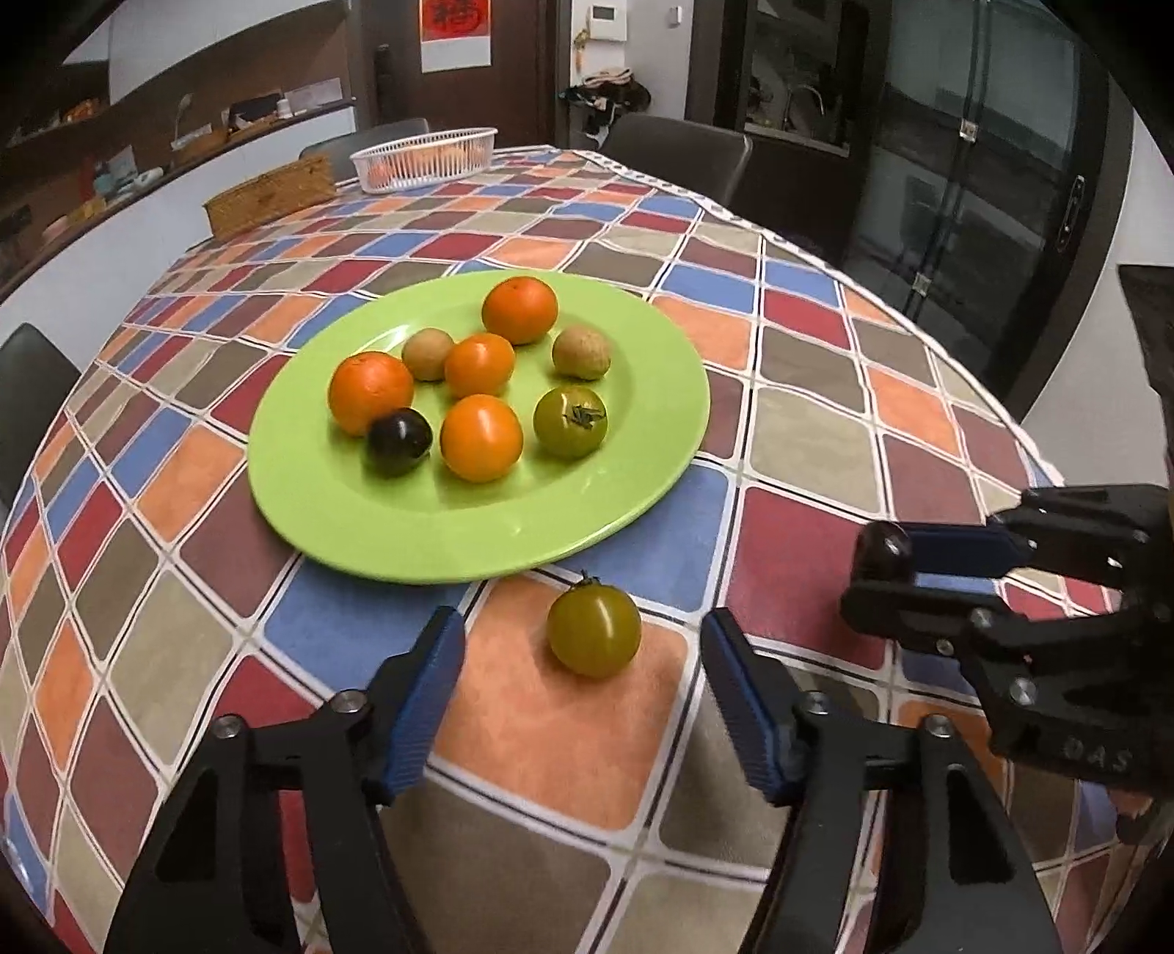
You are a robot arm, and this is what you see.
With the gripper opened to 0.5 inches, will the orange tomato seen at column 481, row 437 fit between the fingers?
No
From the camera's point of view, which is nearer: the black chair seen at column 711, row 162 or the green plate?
The green plate
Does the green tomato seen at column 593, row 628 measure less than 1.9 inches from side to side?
Yes
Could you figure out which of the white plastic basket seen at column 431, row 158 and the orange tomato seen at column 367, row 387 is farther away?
The white plastic basket
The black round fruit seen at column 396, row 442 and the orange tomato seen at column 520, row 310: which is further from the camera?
The orange tomato
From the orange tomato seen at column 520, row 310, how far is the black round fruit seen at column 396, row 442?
About 3.8 inches
